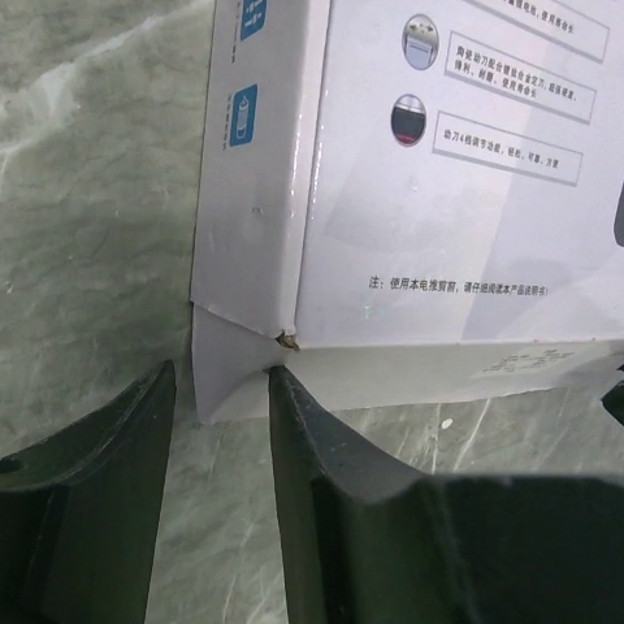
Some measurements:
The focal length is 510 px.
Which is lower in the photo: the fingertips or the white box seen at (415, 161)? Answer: the fingertips
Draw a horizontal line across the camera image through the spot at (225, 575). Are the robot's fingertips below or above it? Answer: above
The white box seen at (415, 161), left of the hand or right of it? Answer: right
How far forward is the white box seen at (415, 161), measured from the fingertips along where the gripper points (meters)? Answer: 0.041 m
